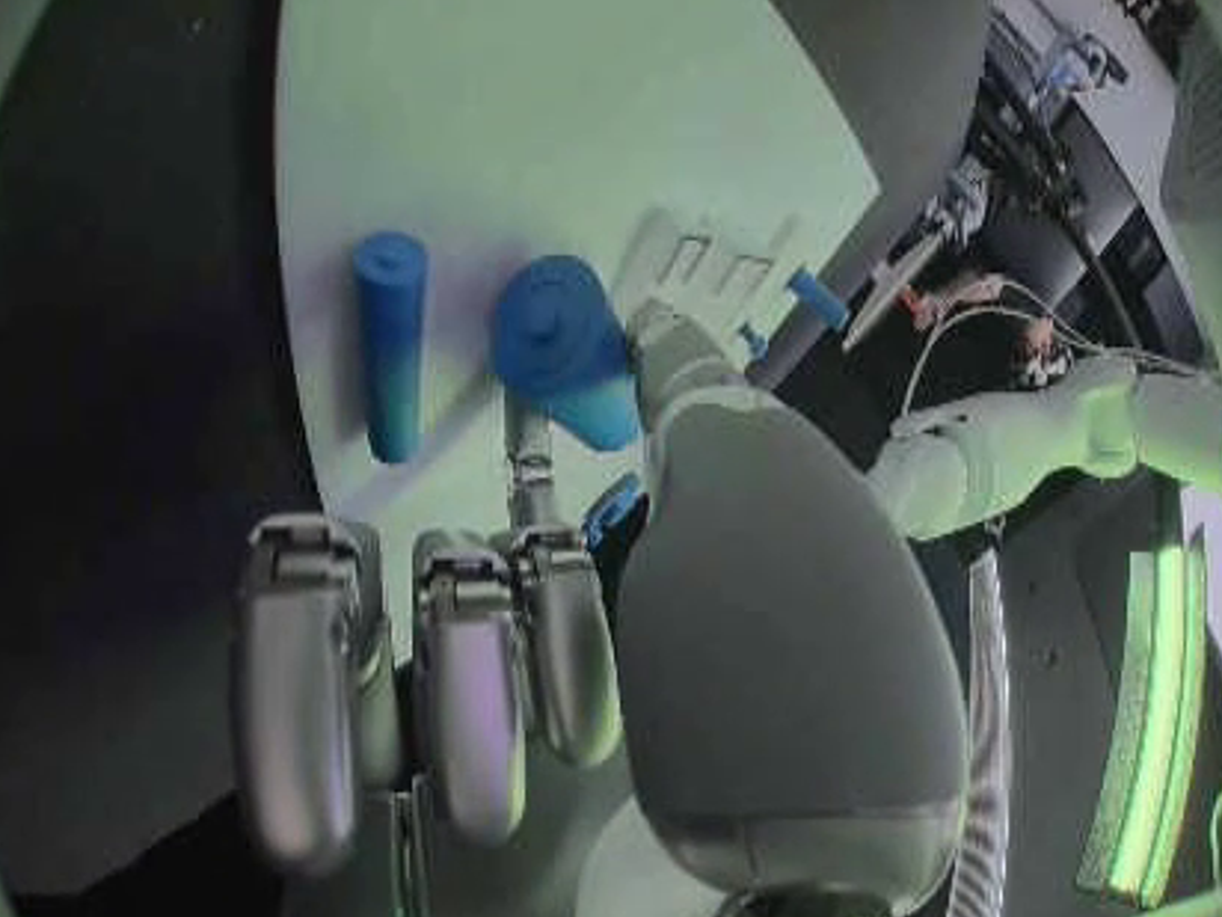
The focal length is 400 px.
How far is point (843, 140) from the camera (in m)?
0.164
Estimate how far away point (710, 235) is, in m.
0.132
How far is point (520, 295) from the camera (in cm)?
10.5
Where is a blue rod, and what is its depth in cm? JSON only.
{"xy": [390, 342], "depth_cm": 7.1}
